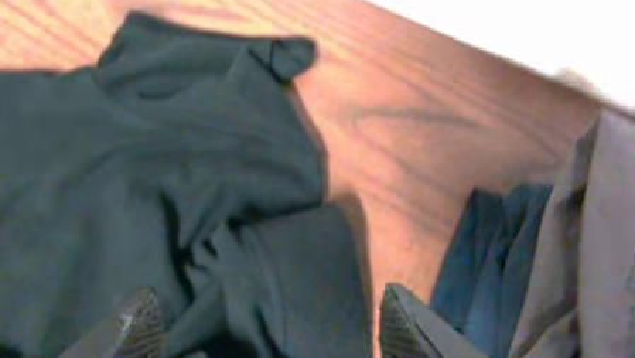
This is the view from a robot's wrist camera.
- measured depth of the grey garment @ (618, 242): 25.1 centimetres
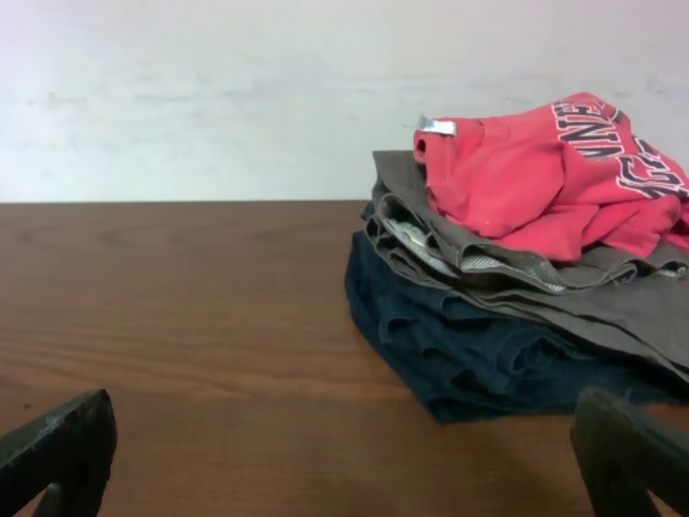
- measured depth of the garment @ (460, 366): 30.1 centimetres
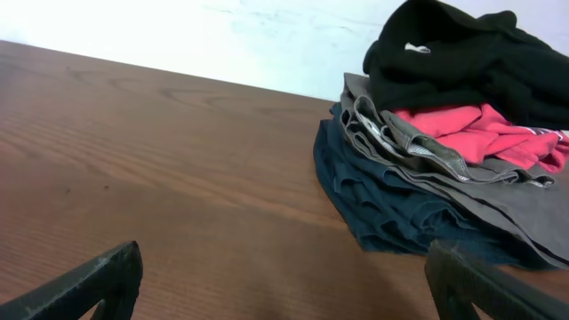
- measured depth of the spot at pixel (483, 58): 28.1 centimetres
